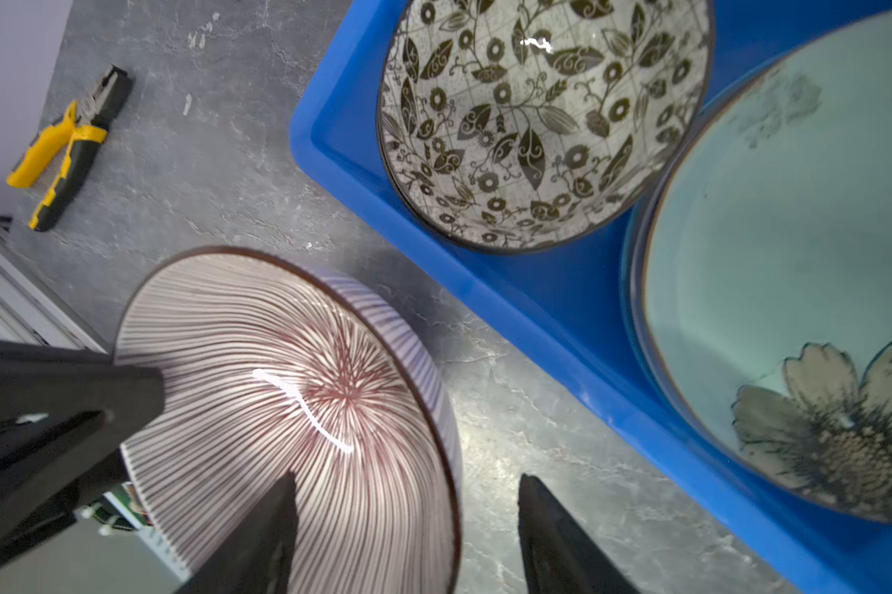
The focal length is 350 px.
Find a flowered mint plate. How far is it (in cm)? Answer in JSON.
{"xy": [540, 101], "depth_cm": 17.2}
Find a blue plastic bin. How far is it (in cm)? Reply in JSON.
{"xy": [547, 297], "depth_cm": 21.9}
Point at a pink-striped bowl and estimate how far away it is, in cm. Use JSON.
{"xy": [303, 385], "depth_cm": 13.9}
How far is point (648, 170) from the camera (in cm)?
11.9
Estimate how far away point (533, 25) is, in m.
0.161
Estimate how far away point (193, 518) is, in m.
0.122
